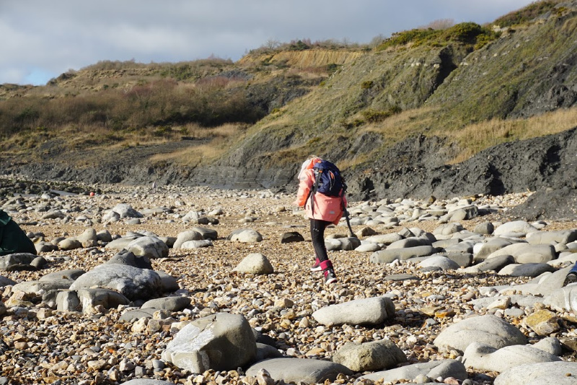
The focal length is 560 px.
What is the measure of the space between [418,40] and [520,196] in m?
22.5

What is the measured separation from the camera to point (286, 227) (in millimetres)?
12914

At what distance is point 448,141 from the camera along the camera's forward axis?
2083cm

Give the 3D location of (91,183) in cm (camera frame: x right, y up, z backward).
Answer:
(-1227, 59, -3478)

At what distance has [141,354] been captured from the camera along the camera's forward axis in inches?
148

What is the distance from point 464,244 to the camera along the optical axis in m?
8.28

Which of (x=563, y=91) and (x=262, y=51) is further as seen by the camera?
(x=262, y=51)

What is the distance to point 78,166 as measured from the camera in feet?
124

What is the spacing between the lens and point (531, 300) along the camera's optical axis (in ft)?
15.4

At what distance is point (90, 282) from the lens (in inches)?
213

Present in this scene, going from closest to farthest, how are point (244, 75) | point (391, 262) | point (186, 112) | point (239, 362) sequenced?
1. point (239, 362)
2. point (391, 262)
3. point (186, 112)
4. point (244, 75)

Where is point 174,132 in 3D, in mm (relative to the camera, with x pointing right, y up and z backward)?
(-9630, 5075, -47219)

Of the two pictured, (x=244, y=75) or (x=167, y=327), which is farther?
(x=244, y=75)

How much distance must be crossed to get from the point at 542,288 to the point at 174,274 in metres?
4.20

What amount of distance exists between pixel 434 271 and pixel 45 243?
6.56 m

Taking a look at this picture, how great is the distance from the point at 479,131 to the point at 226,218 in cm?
1045

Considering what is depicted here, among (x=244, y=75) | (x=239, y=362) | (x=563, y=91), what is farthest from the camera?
(x=244, y=75)

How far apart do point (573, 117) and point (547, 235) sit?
12.4 m

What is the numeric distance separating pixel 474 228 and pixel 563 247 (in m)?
3.19

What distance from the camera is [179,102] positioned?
5272 centimetres

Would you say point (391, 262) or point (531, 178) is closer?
point (391, 262)

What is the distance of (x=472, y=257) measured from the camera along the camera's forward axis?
24.6 feet

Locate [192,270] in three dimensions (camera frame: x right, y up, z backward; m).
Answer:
(-1.25, -1.01, -7.26)
